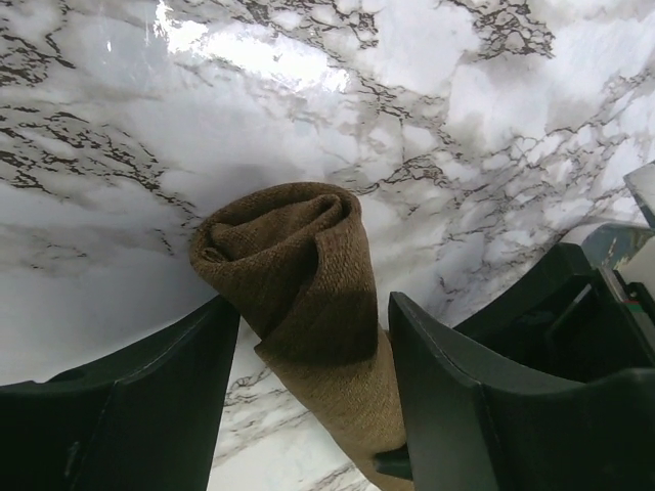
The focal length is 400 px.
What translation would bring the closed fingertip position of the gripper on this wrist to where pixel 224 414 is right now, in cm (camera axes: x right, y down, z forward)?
(-4.1, 5.6, 3.1)

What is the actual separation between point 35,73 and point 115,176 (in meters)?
0.030

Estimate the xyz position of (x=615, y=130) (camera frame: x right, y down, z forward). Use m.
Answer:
(0.210, -0.089, 0.292)

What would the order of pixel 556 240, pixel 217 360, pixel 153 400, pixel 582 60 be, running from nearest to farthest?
pixel 153 400
pixel 217 360
pixel 582 60
pixel 556 240

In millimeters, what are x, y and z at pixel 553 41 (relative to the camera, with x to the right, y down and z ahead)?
(116, -108, 206)

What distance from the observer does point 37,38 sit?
0.093m

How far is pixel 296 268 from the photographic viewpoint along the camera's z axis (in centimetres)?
12.3

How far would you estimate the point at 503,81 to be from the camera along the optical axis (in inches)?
7.70

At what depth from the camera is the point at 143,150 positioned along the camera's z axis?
0.116 meters

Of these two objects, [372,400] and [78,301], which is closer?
[78,301]

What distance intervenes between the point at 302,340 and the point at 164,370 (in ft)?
0.186

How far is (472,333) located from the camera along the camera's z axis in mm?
201

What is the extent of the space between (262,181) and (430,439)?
0.320ft

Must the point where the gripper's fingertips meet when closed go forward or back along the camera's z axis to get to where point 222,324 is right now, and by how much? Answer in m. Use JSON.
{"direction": "back", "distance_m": 0.025}

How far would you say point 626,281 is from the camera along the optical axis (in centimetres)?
17.2

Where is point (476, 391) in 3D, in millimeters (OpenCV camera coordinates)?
(22, 21, 61)

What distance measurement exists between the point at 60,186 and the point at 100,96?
0.087ft

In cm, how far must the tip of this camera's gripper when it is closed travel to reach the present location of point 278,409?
8.3

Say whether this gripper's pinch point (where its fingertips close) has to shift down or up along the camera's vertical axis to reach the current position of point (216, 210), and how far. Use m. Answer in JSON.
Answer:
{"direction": "up", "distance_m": 0.032}

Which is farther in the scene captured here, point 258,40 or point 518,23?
point 518,23

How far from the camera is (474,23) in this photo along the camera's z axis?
16.9cm

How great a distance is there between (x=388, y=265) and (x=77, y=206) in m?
0.138

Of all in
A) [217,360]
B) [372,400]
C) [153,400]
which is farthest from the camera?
[372,400]

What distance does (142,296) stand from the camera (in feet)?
0.441

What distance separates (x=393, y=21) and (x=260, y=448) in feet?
0.673

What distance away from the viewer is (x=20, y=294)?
0.113 meters
